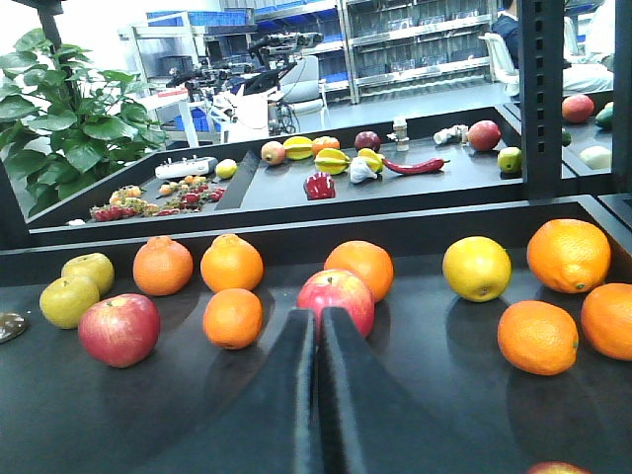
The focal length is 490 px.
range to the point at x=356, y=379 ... 84 millimeters
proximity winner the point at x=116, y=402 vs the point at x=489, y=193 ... the point at x=116, y=402
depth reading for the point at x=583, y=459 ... 413 millimeters
